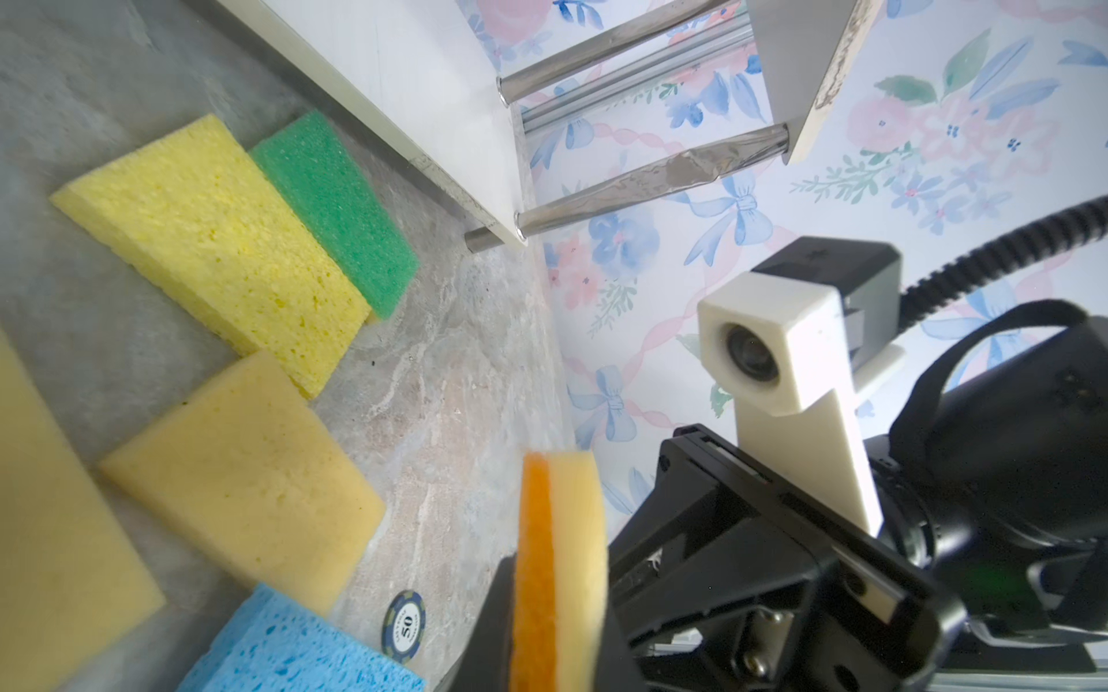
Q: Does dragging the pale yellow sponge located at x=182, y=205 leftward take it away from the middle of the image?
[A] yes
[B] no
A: [A] yes
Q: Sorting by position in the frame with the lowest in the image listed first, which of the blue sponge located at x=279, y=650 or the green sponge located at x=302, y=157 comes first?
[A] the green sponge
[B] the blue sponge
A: [B] the blue sponge
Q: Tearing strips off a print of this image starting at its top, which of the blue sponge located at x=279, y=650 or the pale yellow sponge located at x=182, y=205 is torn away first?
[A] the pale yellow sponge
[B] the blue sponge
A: [A] the pale yellow sponge
